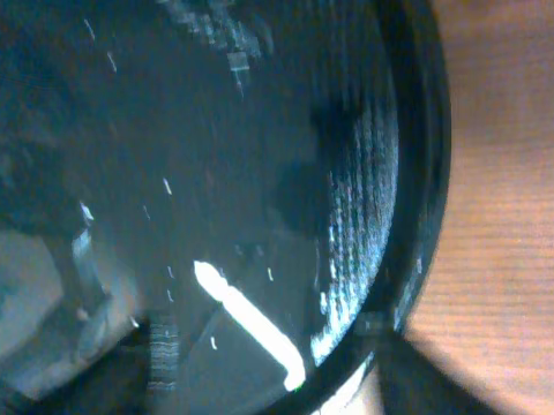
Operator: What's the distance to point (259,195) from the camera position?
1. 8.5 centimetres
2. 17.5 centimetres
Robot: 2
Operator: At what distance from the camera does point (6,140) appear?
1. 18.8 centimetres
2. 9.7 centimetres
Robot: 1
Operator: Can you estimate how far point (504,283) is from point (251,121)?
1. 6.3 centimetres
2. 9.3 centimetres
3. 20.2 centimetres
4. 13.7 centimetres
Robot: 4
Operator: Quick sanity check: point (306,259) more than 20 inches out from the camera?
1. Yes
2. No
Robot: 2
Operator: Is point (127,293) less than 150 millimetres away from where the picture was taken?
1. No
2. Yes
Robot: 1
